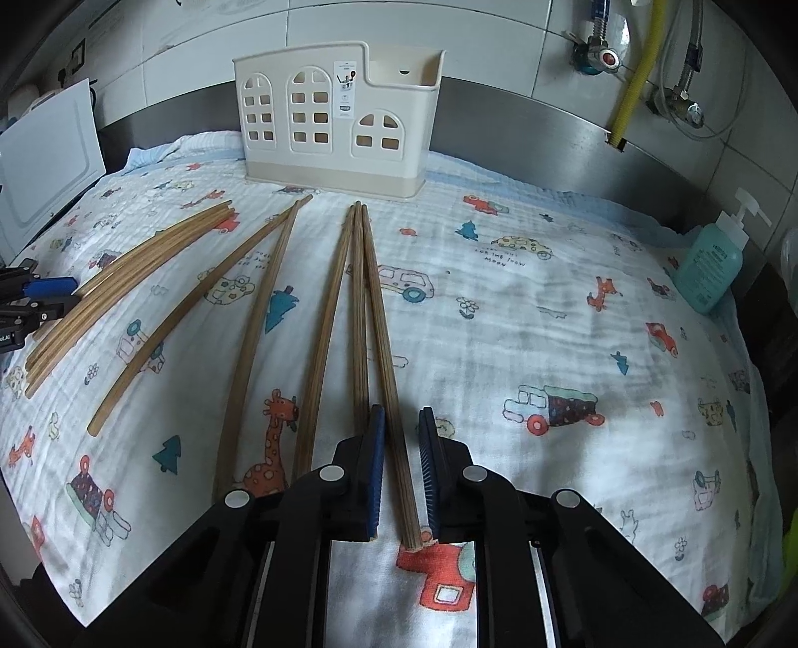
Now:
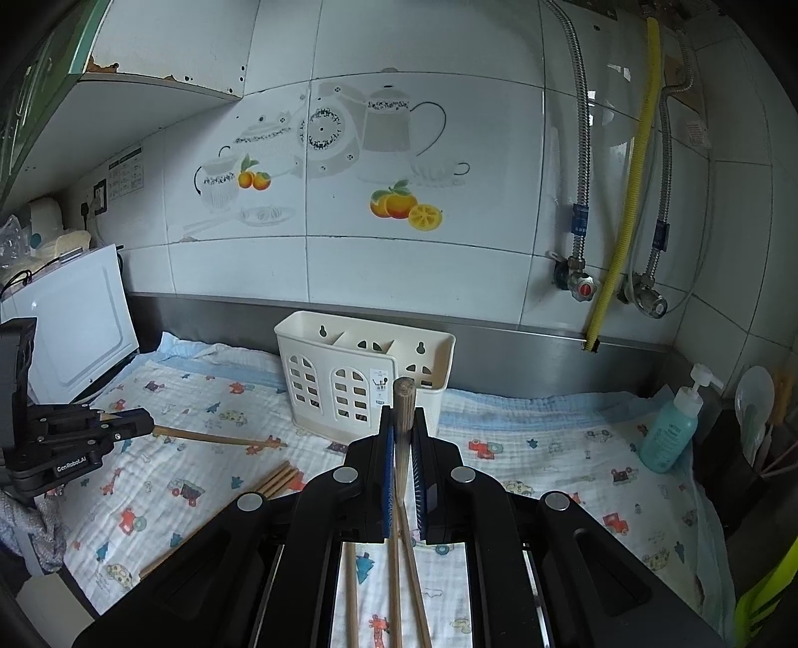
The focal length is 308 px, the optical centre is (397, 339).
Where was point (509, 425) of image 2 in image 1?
[518, 196]
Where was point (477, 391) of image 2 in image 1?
[478, 164]
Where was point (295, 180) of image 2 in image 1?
out of view
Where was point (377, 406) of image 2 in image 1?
[341, 115]
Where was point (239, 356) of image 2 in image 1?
[203, 141]
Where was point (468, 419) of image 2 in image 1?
[464, 181]
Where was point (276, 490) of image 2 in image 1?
[198, 231]
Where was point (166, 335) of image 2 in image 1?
[133, 151]
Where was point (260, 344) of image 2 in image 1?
[228, 125]
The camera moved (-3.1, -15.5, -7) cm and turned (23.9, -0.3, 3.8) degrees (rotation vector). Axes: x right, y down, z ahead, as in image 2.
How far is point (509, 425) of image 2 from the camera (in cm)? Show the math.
In image 1: (518, 196)
Lens distortion: too large to triangulate
Estimated depth ≈ 40.3 cm
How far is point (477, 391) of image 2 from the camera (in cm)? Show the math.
In image 1: (478, 164)
Lens distortion: too large to triangulate
Estimated depth ≈ 47.2 cm
